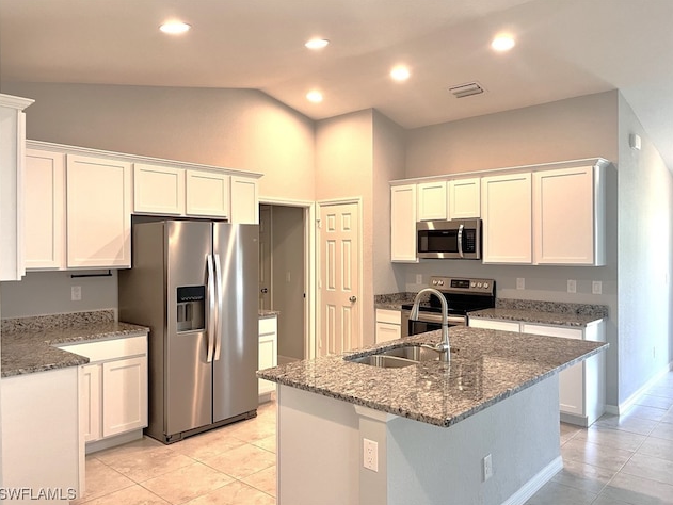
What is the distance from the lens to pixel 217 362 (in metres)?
4.01

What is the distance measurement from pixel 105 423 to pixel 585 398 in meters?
3.73

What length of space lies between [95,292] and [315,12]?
9.04 feet

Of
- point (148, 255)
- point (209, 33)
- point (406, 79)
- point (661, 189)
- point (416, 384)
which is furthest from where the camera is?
point (661, 189)

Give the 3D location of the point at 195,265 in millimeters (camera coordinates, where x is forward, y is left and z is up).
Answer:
(3862, 1095, -104)

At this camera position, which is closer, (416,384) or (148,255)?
(416,384)

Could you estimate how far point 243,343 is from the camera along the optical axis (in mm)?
4204

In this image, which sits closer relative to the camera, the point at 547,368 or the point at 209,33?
the point at 547,368

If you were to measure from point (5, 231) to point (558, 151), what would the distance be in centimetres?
446

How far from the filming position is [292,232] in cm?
619

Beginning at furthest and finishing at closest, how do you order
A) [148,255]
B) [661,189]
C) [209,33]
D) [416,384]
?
[661,189]
[148,255]
[209,33]
[416,384]

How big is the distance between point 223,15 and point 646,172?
14.7 feet

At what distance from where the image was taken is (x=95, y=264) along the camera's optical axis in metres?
3.75

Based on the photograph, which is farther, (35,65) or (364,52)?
(364,52)

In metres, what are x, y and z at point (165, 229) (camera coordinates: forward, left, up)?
(3.72, 1.28, 0.17)

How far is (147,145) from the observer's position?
14.6 ft

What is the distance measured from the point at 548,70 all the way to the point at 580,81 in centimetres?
35

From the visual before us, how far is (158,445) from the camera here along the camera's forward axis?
3.74 meters

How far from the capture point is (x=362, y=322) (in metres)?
5.44

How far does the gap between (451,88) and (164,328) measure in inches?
132

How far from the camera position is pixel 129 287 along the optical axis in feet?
13.3

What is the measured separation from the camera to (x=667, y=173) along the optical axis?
6.03m

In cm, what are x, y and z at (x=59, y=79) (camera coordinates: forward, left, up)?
(381, 213, 133)
